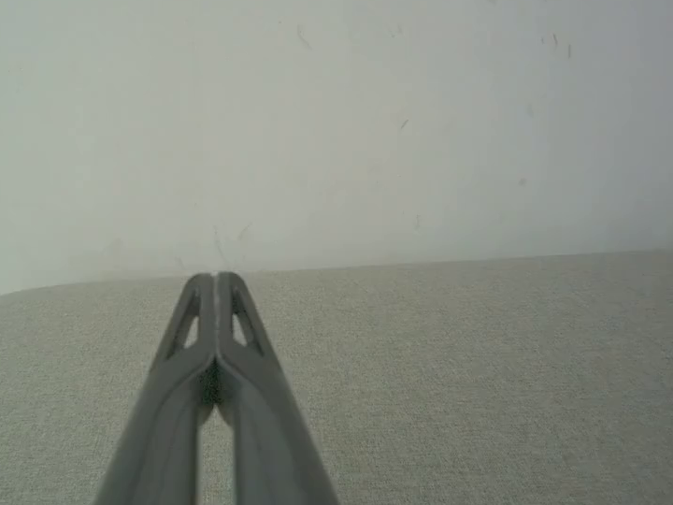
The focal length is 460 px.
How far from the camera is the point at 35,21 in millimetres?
430

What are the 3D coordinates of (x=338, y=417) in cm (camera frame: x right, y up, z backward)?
(0.0, -9.9, -28.8)

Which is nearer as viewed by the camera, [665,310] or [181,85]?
[665,310]

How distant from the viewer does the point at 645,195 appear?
0.664 meters

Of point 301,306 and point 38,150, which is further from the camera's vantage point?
point 38,150

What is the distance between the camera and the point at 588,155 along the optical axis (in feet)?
2.067

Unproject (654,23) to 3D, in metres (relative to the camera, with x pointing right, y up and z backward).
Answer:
(0.349, 0.254, -0.560)

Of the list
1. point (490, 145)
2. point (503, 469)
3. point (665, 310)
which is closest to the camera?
point (503, 469)

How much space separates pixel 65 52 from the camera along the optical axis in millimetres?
452

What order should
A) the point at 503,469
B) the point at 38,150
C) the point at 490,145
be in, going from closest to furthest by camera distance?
the point at 503,469
the point at 38,150
the point at 490,145

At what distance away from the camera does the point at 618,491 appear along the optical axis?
24.9cm

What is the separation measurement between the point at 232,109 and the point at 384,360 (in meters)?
0.349

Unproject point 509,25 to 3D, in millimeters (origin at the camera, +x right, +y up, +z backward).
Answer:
(194, 257, -550)

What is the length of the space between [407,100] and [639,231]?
0.367m

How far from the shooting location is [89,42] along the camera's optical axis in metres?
0.454

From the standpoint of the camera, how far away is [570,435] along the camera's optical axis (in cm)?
27.7

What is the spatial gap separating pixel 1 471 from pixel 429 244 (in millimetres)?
546

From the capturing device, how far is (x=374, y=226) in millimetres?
638

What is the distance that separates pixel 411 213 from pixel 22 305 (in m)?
0.482

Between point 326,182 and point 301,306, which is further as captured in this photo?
point 326,182

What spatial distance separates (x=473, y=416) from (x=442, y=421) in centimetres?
1.8

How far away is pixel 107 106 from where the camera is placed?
0.491 metres

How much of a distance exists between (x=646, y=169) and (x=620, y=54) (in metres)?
0.152
